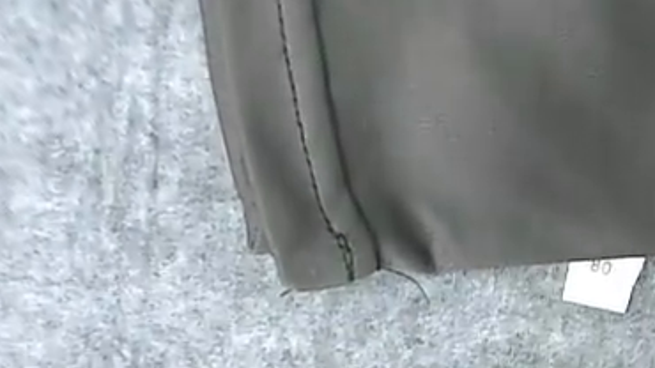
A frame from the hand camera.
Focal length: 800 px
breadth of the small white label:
1.6 centimetres
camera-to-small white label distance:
18.5 centimetres
